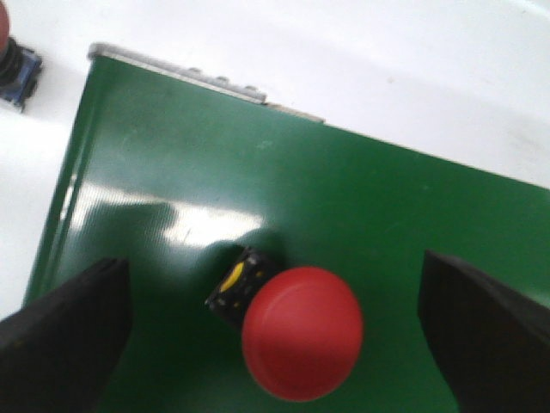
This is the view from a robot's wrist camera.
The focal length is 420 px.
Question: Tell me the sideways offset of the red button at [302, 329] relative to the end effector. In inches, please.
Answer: right 0.3 in

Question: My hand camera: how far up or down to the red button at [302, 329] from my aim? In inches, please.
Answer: down 0.5 in

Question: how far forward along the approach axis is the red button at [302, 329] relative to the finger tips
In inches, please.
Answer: 0.3 in

